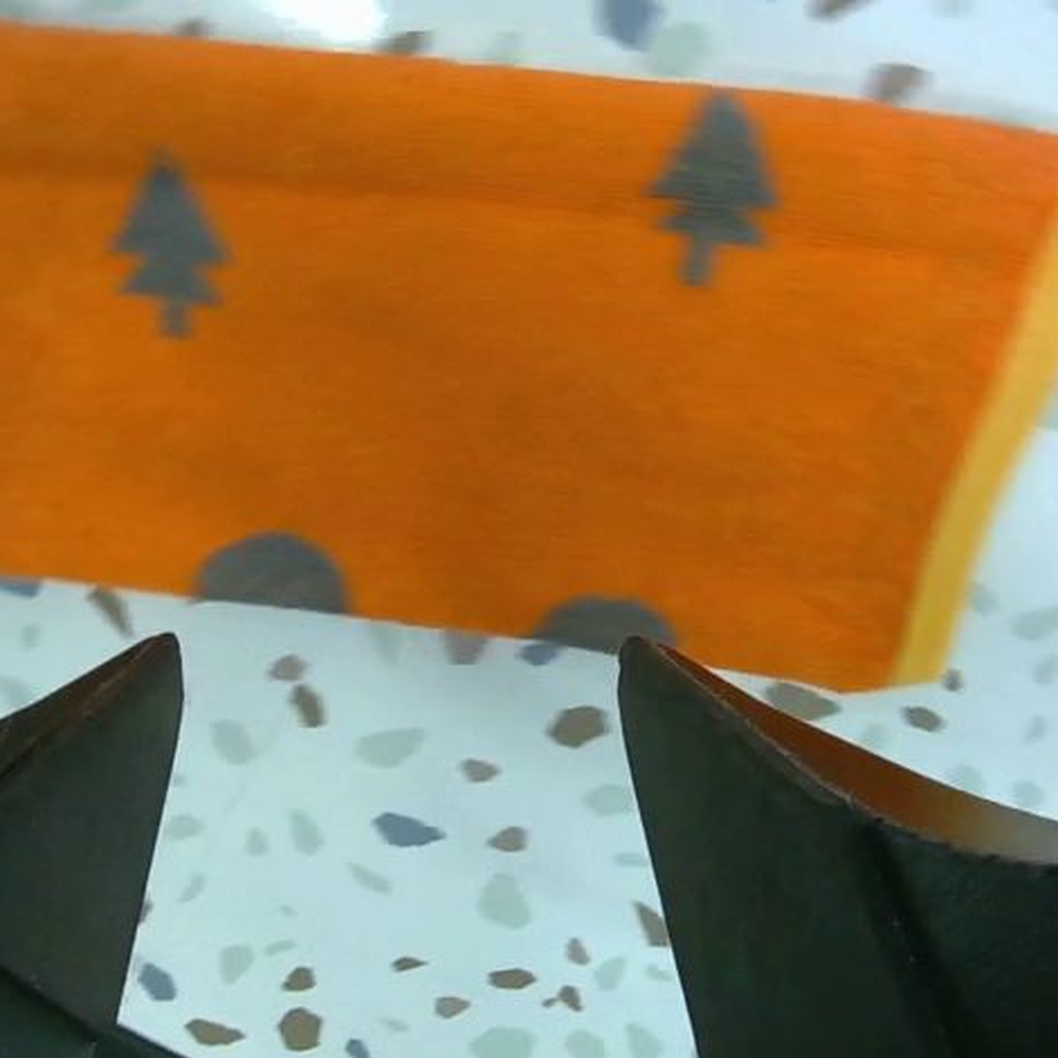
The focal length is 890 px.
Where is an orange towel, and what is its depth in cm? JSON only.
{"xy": [490, 349], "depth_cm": 19.9}
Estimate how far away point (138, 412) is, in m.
0.213
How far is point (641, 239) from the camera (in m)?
0.189
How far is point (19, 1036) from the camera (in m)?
0.087
